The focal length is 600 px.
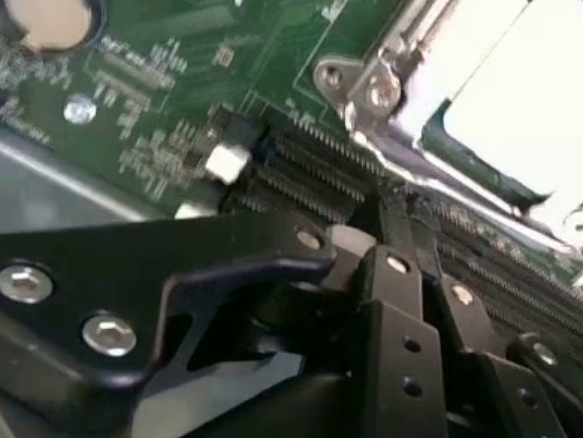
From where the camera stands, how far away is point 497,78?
143 millimetres

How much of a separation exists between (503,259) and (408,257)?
0.07 meters

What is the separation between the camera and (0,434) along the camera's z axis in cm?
6.8

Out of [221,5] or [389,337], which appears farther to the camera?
[221,5]

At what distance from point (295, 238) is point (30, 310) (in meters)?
0.05

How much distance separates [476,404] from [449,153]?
0.08m

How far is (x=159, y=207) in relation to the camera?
0.600ft

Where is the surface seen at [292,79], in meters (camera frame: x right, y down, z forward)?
(0.001, -0.036, 0.158)

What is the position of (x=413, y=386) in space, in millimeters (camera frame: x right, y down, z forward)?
(17, 24, 82)

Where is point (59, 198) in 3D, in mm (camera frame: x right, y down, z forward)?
(-63, -5, 169)

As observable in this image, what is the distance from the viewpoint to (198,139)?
17.0cm

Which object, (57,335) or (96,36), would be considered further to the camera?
(96,36)

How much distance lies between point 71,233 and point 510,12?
10.8 centimetres

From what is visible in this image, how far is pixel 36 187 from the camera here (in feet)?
0.55

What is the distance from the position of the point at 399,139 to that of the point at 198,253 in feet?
0.27

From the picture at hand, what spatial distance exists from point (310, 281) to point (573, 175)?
0.292 feet

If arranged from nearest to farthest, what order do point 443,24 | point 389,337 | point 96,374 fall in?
point 96,374
point 389,337
point 443,24

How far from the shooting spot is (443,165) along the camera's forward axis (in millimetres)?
159

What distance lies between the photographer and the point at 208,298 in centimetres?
9.3

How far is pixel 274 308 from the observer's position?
0.348ft

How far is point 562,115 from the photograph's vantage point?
14.5cm

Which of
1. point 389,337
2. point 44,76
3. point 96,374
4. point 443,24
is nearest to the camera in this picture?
point 96,374

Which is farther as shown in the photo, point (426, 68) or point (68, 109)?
point (68, 109)
